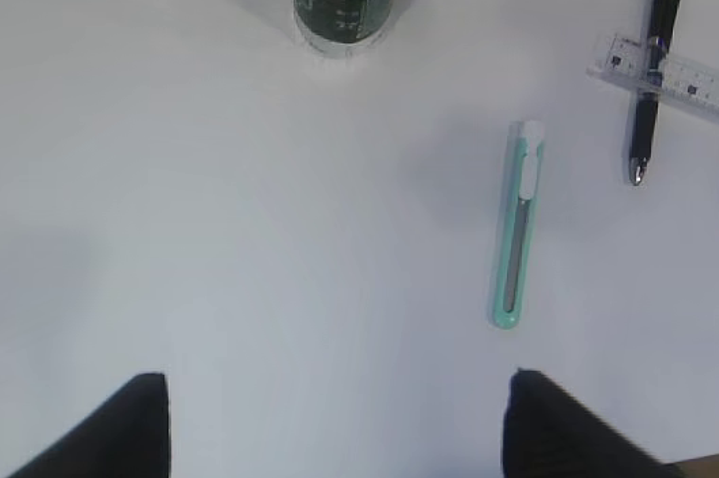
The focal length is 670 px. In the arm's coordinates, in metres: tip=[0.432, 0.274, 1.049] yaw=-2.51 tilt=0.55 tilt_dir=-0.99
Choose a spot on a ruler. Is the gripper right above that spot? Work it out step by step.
Ruler: at (696, 88)
Going straight down, the gripper lands at: (313, 382)
Offset right in the image ≈ 0.241 m
Offset up in the image ≈ 0.184 m
Image right, in the arm's axes = (cos(yaw), sin(yaw)) = (cos(-2.51), sin(-2.51)) = (-0.807, -0.590)
Image up, in the arm's axes = (-sin(yaw), cos(yaw)) = (0.590, -0.807)
Move = offset right * image right + offset up * image up = 0.241 * (-0.807, -0.590) + 0.184 * (0.590, -0.807) = (-0.086, -0.291) m
Target = tip + move = (0.432, 0.274) + (-0.086, -0.291) = (0.346, -0.017) m
Length of the move = sqrt((-0.086)^2 + (-0.291)^2) = 0.303 m
Lined up (within 0.02 m)? 0.303 >= 0.02, so no
